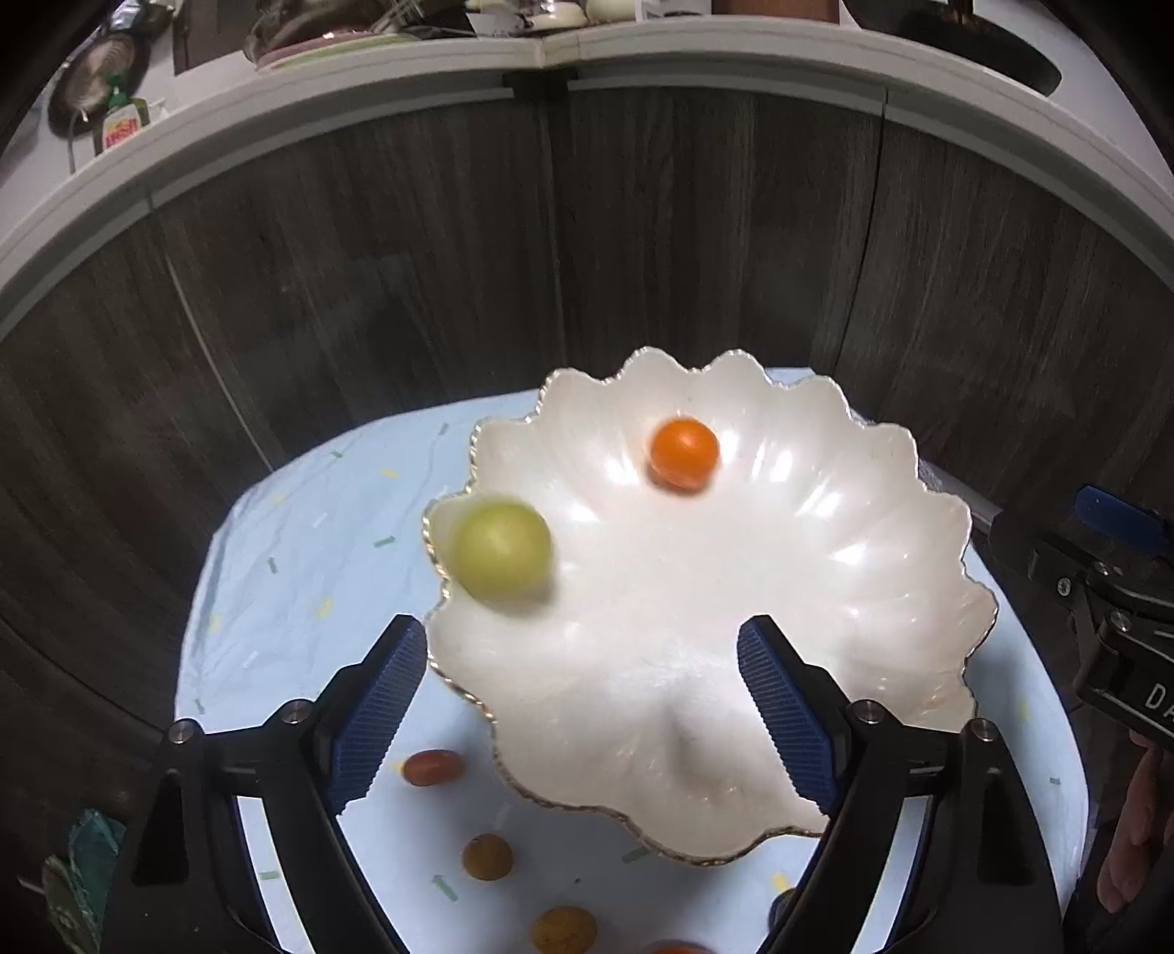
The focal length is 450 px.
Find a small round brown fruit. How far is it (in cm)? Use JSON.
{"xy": [486, 856], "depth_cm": 14.4}
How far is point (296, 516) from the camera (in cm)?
29.2
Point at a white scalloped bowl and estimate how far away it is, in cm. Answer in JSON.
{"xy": [617, 704], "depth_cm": 19.8}
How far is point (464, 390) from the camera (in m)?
0.555
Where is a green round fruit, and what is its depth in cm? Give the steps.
Location: (503, 555)
Edge pixels: (453, 550), (552, 550)
Size in the image = 552 - 453 = 99 px
True size ~ 4.5 cm
Distance = focal length * true size / size in the image = 450 * 4.5 / 99 = 20.5 cm
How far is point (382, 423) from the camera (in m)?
0.360
